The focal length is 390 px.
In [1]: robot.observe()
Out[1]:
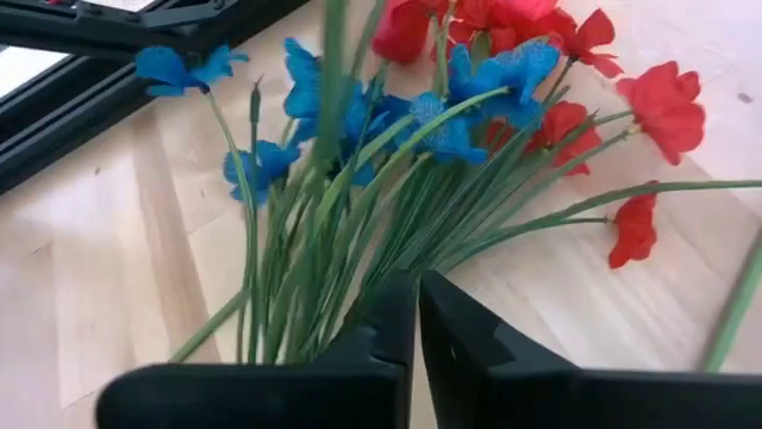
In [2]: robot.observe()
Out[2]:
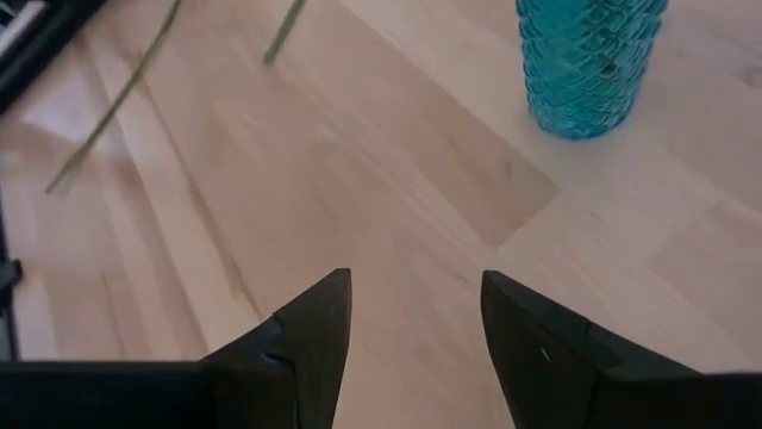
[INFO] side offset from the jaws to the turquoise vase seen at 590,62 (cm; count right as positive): 7.4
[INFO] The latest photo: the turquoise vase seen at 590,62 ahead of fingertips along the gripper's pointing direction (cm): 7.2
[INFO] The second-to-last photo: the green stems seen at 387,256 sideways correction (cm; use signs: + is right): -0.9
